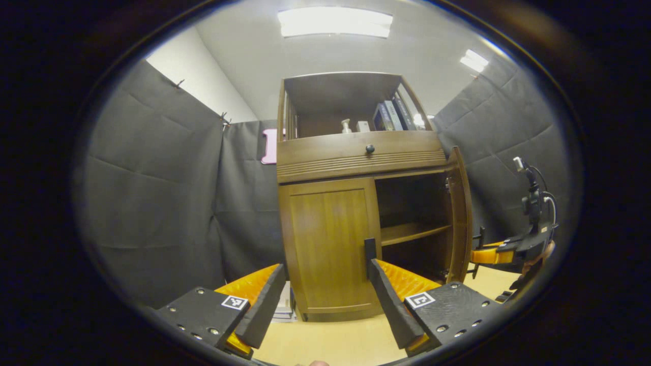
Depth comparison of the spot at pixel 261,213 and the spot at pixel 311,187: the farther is the spot at pixel 261,213.
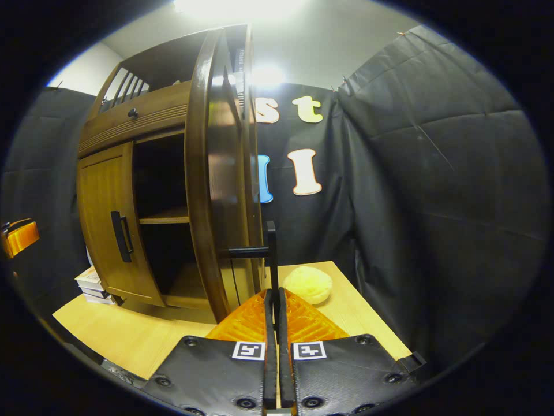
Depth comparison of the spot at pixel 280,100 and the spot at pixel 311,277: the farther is the spot at pixel 280,100.
